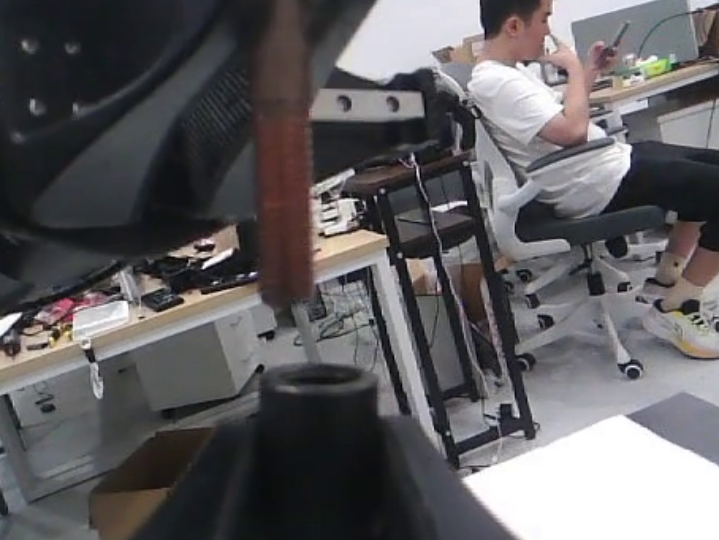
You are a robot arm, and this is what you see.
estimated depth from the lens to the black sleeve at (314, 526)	10 cm
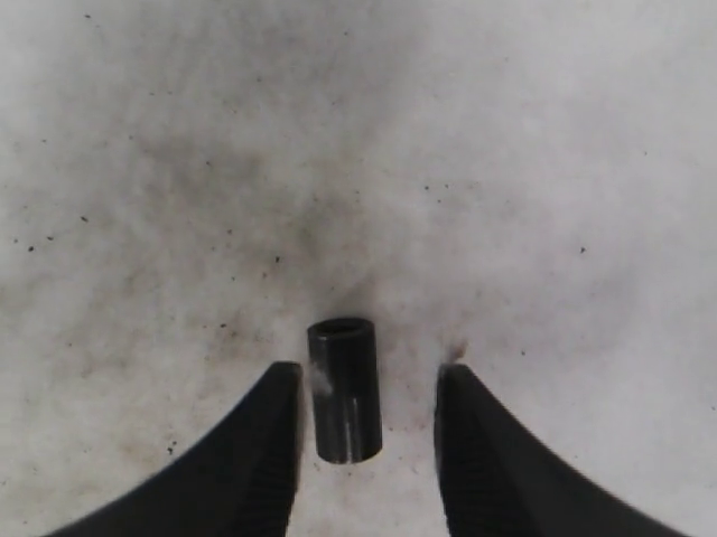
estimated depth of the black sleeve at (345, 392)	14 cm
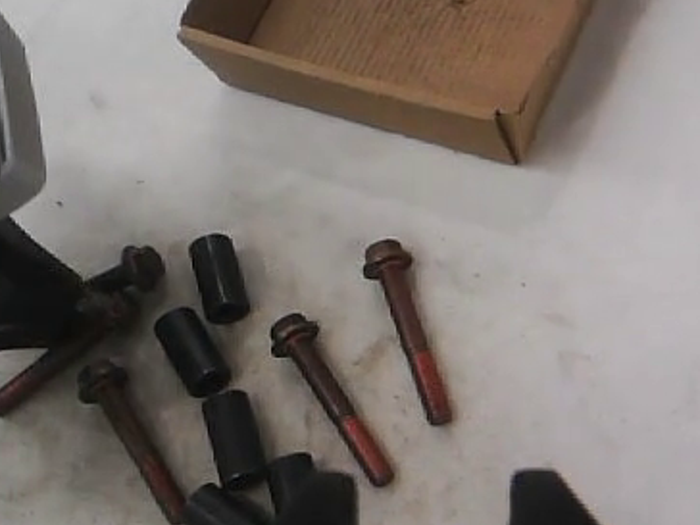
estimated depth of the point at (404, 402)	35 cm
